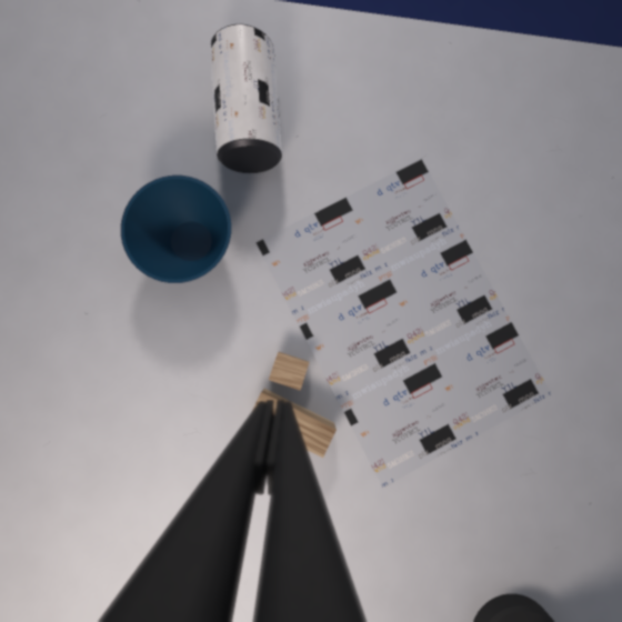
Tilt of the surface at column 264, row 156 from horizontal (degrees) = 90
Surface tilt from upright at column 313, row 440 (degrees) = 90
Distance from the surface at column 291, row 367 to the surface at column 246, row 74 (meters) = 0.285
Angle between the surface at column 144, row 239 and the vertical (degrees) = 31
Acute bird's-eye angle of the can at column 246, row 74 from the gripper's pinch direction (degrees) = 83
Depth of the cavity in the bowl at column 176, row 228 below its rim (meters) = 0.046
